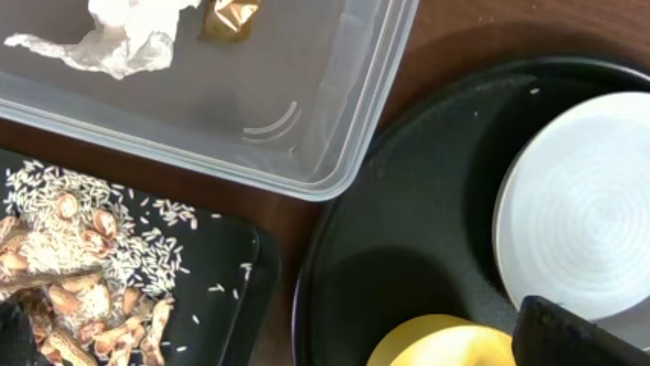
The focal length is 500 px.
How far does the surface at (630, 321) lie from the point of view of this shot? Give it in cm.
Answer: 39.3 centimetres
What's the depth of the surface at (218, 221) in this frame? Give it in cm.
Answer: 32.7 centimetres
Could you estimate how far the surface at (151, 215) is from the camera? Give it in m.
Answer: 0.316 metres
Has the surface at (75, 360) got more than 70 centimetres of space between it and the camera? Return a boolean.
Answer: false
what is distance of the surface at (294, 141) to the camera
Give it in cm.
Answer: 32.7 centimetres
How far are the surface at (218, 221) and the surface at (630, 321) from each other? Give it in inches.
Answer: 12.3 inches
